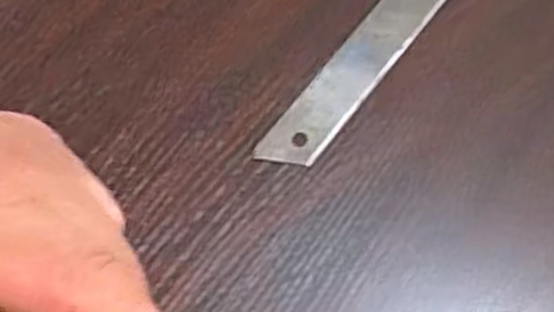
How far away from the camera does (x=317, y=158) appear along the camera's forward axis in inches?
11.22

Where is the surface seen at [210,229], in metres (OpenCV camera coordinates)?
(-0.021, 0.023, 0.273)

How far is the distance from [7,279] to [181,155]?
0.097m

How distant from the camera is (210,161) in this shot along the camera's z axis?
0.921 feet

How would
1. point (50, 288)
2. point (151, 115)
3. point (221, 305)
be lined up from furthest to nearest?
point (151, 115) → point (221, 305) → point (50, 288)

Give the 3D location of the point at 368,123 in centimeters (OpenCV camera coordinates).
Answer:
(3.1, -1.1, 29.2)

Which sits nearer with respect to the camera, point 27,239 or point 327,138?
point 27,239

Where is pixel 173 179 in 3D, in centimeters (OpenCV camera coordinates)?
(-3.3, 0.8, 27.8)

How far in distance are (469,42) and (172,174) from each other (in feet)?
0.389

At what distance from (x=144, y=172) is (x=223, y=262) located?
0.040 meters

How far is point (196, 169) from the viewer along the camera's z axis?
28.0 centimetres

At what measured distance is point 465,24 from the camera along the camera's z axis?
31.3cm

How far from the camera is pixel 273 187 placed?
0.918ft

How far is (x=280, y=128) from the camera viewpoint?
28.7 centimetres

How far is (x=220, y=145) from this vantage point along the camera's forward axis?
0.932 ft

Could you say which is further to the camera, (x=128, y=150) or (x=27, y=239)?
(x=128, y=150)

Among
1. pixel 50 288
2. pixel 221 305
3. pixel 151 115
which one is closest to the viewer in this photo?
pixel 50 288

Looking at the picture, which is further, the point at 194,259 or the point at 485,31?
the point at 485,31

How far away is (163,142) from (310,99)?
52 mm

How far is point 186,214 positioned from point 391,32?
0.098 m

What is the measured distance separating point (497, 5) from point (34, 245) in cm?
19.6

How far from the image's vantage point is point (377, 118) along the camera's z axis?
0.295 m

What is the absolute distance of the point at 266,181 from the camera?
0.280 metres
